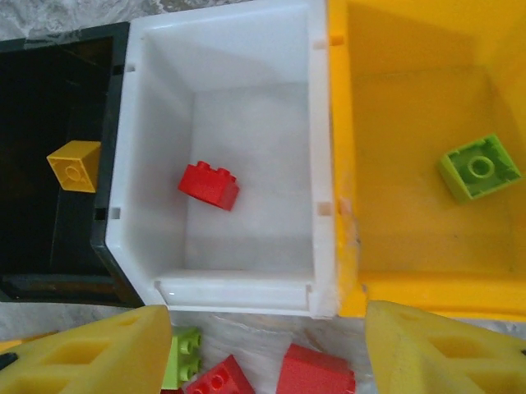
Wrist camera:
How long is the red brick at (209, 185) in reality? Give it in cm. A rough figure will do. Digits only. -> 4
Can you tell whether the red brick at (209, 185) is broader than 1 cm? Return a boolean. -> True
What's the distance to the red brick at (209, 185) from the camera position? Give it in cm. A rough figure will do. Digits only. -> 22
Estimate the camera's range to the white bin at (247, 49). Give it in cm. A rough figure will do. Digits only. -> 21
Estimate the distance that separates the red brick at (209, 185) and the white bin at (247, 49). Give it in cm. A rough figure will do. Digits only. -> 9
